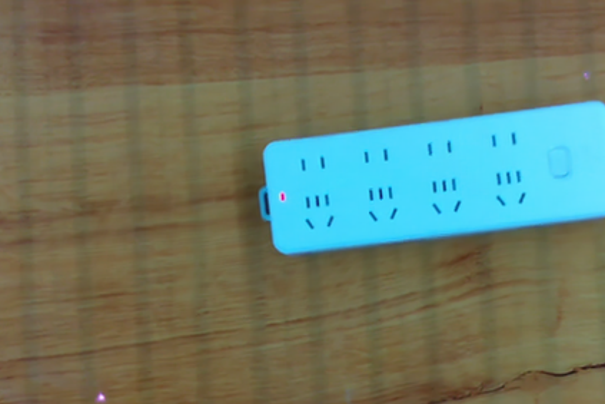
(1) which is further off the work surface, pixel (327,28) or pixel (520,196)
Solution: pixel (520,196)
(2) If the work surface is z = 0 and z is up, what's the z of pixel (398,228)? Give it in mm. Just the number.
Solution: 28
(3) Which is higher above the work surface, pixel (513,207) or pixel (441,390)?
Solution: pixel (513,207)
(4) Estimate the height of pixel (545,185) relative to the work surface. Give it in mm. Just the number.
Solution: 28
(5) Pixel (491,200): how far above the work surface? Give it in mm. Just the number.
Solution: 28
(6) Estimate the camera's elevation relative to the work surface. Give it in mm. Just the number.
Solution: 451
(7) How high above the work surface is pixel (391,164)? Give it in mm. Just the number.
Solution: 28
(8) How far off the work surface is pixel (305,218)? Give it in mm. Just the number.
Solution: 28
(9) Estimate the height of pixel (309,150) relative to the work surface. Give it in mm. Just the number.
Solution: 28
